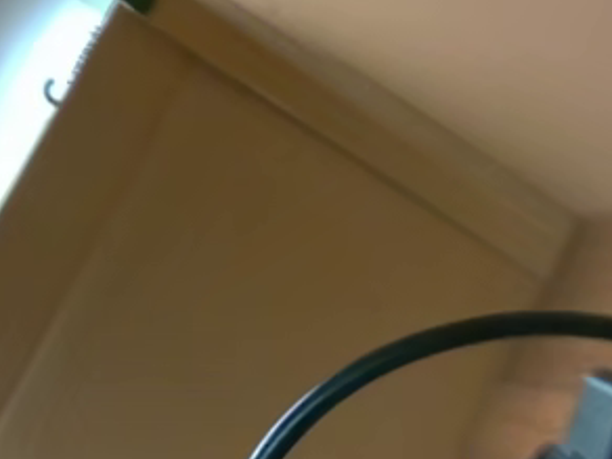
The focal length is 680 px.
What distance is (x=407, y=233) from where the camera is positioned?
1.018 m

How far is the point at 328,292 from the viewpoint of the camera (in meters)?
0.981

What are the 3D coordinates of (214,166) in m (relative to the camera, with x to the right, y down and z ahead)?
(-0.130, -0.087, 0.956)

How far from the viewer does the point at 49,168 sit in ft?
2.937

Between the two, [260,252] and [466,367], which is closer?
[260,252]

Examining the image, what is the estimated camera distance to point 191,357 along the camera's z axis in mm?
923

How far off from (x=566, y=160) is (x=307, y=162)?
1.133ft

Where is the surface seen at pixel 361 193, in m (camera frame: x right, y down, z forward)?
(0.077, -0.049, 1.005)

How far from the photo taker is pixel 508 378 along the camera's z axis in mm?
1009

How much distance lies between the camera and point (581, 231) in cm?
105.9

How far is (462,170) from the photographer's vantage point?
1.044 m

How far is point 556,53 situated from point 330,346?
0.468 m

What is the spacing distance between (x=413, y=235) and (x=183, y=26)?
44.2 cm

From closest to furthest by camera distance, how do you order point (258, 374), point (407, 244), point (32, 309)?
1. point (32, 309)
2. point (258, 374)
3. point (407, 244)

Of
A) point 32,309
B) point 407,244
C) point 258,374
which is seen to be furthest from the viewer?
point 407,244

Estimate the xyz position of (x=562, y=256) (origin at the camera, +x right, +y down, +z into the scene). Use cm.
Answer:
(38.0, 4.3, 106.7)

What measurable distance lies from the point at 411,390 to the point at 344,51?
489 millimetres

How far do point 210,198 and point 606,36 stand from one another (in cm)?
50.8

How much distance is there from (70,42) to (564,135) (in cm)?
179.1

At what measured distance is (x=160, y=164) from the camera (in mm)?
937

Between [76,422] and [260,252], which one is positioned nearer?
[76,422]

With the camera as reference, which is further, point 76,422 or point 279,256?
point 279,256

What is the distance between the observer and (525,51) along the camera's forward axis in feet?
2.566
